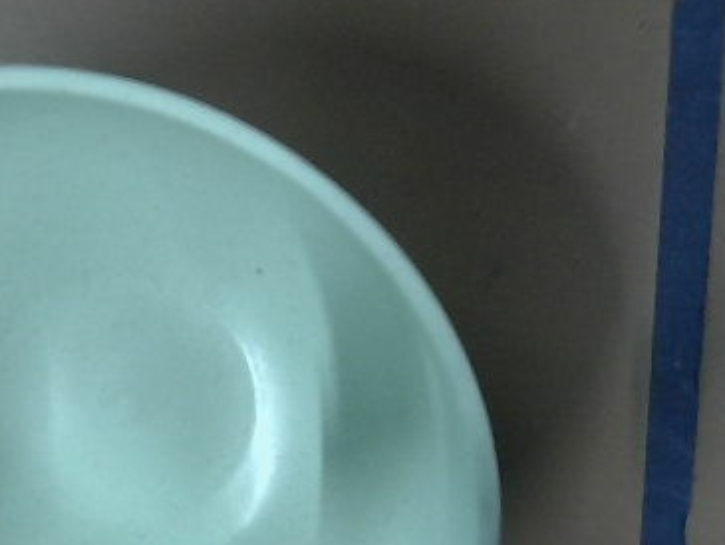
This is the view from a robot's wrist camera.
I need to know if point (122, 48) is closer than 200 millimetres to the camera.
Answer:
Yes.
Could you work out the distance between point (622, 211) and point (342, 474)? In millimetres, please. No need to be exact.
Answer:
The distance is about 74 millimetres.
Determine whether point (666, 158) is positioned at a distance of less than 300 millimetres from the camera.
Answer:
Yes.
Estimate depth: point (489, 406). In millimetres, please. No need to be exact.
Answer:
The depth is 189 millimetres.
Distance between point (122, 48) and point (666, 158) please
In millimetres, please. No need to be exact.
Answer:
They're about 106 millimetres apart.
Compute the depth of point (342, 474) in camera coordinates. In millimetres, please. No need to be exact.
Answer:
Close to 174 millimetres.
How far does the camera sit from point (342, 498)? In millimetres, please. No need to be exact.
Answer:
174 millimetres, roughly.
